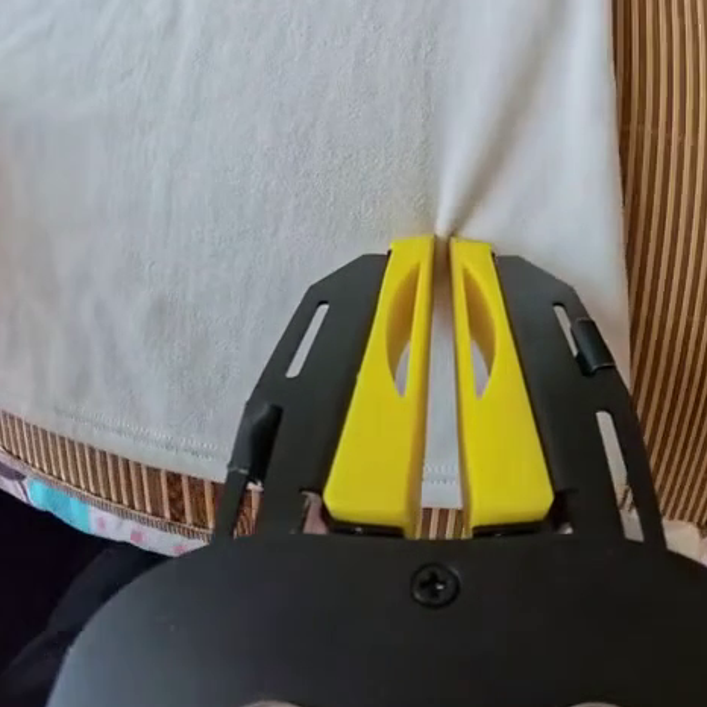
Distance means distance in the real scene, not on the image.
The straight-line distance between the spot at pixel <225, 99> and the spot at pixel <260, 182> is 0.034 m.
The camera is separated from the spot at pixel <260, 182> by 0.140 m.
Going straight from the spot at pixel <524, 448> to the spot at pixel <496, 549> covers 0.022 m.
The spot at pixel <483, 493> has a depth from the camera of 0.066 m.
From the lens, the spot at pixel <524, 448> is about 0.070 m away.
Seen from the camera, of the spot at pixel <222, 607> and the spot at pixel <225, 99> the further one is the spot at pixel <225, 99>.
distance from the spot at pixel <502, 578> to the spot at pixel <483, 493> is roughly 0.017 m
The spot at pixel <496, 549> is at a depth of 0.053 m.
